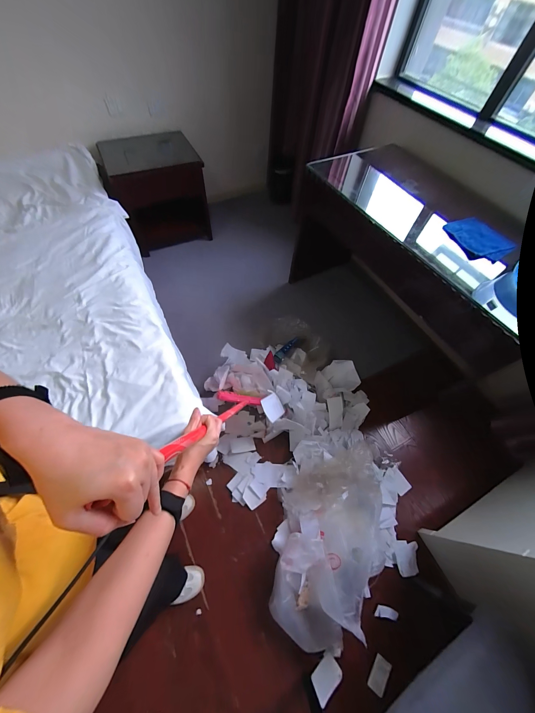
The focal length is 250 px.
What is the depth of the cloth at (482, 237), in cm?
91.8
